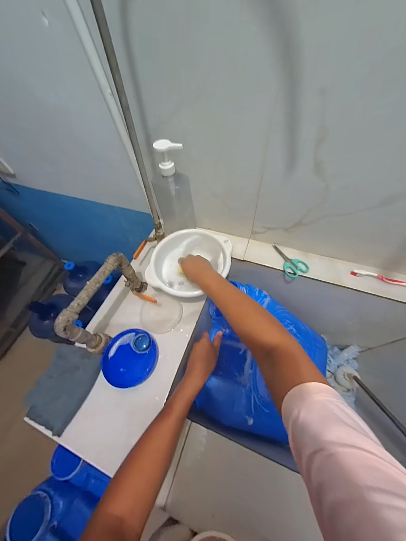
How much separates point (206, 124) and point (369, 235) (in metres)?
0.470

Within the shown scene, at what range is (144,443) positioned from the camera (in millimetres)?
320

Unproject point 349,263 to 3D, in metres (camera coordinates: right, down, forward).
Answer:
(0.425, -0.019, 0.573)

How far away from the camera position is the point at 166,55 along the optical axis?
36.1cm

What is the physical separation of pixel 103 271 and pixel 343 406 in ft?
1.415

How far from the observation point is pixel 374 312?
688 millimetres

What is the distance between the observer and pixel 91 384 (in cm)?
44.6

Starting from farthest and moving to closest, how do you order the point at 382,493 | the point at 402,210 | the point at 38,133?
the point at 38,133
the point at 402,210
the point at 382,493

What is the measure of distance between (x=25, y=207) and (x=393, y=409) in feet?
6.470

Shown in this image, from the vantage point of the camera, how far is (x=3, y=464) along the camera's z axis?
1154mm

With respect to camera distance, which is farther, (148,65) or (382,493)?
(148,65)

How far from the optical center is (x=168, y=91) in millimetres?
401

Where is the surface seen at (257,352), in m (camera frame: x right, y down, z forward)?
(0.083, 0.125, 0.302)

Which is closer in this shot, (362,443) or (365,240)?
(362,443)

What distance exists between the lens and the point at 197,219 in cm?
65.1

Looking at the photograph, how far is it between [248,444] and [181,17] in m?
0.760

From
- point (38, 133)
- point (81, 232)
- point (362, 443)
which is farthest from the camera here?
point (81, 232)

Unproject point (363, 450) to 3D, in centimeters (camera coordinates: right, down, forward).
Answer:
(13.5, 15.1, 16.6)

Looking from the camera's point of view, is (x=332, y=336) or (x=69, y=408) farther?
(x=332, y=336)

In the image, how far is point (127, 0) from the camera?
31.5 centimetres

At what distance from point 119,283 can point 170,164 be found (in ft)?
1.164

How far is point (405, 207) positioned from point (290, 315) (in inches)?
13.65

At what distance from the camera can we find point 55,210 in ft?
3.966
